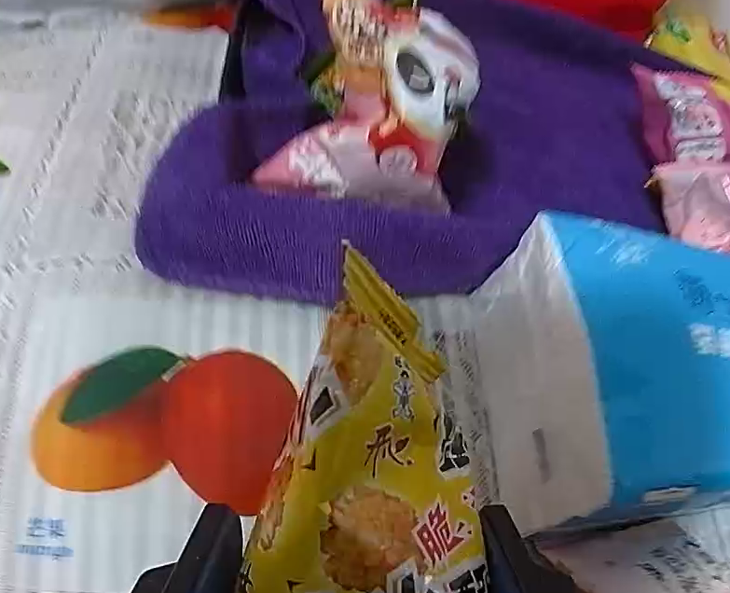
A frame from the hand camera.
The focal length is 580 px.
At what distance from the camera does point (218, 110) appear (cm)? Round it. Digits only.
18
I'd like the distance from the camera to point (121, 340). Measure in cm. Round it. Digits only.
17
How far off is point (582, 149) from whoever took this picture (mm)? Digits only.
286
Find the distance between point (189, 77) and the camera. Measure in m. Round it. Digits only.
0.25
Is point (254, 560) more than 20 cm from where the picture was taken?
no
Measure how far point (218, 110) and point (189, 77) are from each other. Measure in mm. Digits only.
86
